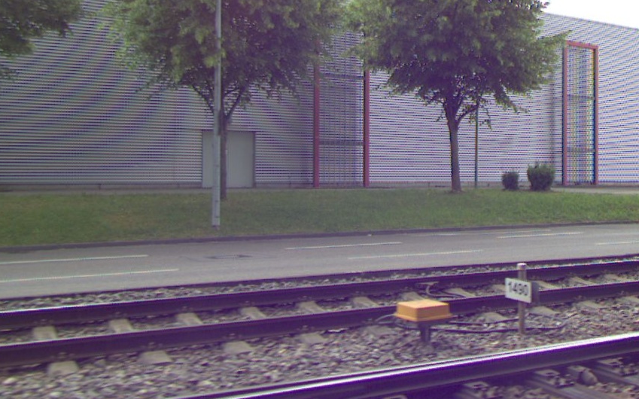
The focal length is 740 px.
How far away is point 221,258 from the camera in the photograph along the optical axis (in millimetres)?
12521

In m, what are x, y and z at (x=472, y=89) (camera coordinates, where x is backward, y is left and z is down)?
(-27.73, -5.84, -4.05)

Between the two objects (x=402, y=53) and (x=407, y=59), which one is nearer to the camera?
(x=402, y=53)

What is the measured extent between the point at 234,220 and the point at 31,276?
9.87m

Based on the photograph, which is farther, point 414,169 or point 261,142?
point 414,169

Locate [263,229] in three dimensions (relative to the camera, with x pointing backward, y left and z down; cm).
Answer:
(-1957, 143, 75)

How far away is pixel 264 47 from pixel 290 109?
10573 millimetres

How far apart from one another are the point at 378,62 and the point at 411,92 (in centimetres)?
315

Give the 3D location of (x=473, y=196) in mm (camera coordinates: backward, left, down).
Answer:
(-25263, -5325, -106)

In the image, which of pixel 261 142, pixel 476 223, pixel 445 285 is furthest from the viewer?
pixel 261 142

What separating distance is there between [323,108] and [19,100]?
1196cm

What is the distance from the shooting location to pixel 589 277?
8196 mm

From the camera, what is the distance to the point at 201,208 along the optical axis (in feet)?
68.5

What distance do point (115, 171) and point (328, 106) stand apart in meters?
9.39

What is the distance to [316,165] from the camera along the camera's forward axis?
31.9 metres

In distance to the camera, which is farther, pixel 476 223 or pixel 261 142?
pixel 261 142

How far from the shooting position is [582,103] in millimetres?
39701

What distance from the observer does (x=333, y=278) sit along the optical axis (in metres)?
8.46

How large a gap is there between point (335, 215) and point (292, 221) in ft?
4.69

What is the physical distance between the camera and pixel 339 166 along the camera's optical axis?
32.9 m

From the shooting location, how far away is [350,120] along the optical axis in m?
33.0

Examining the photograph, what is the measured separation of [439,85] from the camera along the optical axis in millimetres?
27086

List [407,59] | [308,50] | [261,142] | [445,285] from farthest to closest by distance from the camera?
[261,142], [407,59], [308,50], [445,285]
